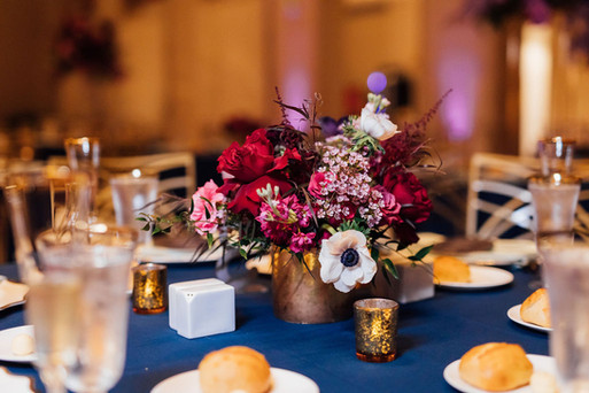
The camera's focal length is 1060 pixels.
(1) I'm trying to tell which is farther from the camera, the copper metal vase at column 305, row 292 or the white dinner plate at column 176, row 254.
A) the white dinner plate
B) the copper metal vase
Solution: A)
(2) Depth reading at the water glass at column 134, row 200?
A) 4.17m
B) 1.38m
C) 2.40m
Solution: C)
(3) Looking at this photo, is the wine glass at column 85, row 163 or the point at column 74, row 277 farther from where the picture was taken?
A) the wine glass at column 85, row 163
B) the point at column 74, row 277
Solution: A)
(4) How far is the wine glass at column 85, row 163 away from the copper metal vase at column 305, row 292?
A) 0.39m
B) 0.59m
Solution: B)
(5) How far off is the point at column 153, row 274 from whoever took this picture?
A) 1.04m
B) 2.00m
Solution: B)
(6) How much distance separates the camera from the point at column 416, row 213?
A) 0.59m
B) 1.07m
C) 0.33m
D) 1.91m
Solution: D)
